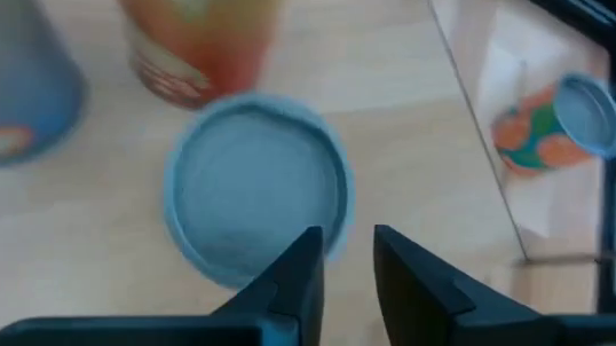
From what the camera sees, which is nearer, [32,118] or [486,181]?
[32,118]

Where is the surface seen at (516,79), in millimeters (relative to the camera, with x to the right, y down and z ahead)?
(184, -82, 321)

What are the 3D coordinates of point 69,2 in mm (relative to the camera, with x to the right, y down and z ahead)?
(-115, -82, 179)

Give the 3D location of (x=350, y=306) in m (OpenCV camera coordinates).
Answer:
(0.021, 0.066, 0.181)

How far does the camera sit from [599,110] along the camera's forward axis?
0.833 feet

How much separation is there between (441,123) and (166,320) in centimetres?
21.9

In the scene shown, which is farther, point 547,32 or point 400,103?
point 547,32

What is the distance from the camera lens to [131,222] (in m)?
0.16

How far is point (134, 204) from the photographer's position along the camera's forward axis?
165 mm

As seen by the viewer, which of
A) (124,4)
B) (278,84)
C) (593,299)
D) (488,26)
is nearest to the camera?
(124,4)

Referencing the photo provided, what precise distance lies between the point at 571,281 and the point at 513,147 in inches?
4.48

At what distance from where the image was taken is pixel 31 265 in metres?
0.15

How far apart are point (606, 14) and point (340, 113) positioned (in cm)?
33.5

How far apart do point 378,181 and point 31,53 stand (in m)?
0.16

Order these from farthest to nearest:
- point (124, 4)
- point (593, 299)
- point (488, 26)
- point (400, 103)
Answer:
point (488, 26) > point (593, 299) > point (400, 103) > point (124, 4)

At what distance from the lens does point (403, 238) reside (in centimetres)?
9.6

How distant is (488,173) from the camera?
227 mm

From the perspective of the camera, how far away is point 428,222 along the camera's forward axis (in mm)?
206

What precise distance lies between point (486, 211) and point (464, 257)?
0.03 m

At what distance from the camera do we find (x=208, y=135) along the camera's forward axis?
13.1 cm

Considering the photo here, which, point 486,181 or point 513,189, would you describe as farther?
point 513,189

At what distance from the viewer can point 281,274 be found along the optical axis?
0.07 m
